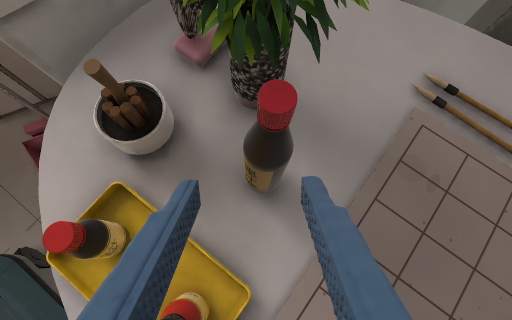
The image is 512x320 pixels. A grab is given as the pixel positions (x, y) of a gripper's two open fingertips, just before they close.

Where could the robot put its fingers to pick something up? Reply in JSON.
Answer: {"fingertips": [[91, 93], [121, 73]]}

